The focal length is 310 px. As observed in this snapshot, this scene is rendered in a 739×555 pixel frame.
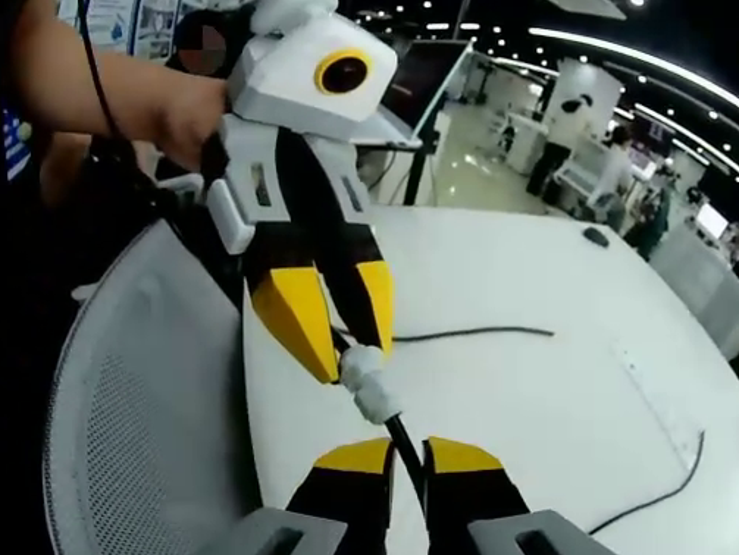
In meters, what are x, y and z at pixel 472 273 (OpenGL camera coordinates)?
(0.180, 0.007, -0.524)

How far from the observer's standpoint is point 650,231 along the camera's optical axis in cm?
160.5

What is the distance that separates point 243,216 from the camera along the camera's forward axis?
117 millimetres

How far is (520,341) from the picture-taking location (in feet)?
1.364

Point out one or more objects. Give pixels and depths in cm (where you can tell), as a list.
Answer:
- cable (410, 460)
- gland (362, 373): 11.6 cm

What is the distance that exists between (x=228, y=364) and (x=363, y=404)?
26.8 centimetres

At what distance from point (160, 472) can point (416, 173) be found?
2.600 ft

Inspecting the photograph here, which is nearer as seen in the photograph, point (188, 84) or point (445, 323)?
point (188, 84)

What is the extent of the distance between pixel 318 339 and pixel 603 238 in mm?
998

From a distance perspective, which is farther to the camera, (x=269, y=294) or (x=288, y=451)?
(x=288, y=451)

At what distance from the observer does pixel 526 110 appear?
4287mm

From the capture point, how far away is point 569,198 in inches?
111.38

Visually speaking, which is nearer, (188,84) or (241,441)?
(188,84)

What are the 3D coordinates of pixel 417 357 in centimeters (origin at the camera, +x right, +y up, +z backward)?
(5.9, -9.9, -37.0)

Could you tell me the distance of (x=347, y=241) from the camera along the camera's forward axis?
0.483ft

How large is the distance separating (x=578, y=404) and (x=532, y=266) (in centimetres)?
32.3

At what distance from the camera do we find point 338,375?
0.119 m

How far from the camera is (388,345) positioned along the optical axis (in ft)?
0.447
